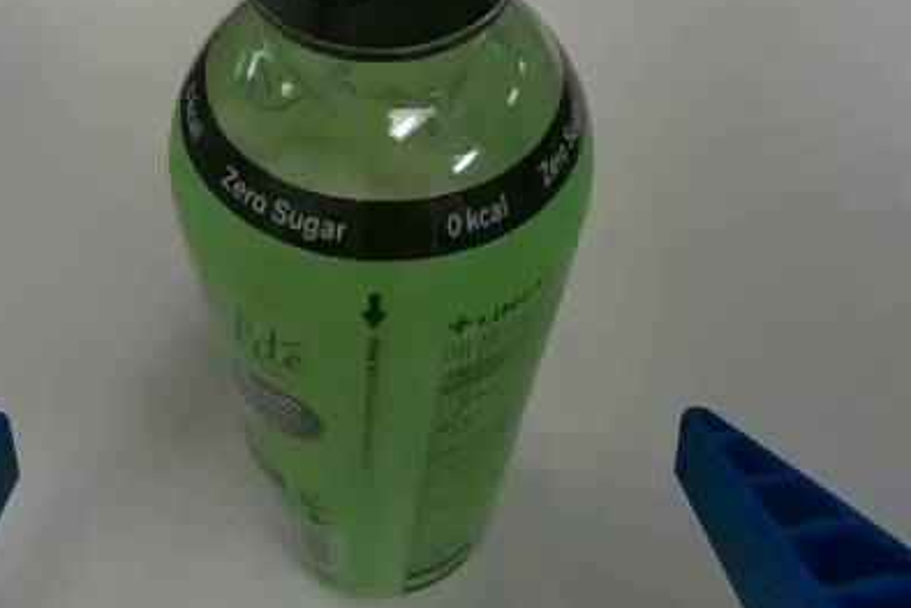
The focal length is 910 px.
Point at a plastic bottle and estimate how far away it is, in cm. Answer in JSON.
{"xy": [380, 197], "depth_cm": 11.0}
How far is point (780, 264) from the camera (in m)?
0.30
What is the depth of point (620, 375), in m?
0.27
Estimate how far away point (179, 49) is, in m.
0.36
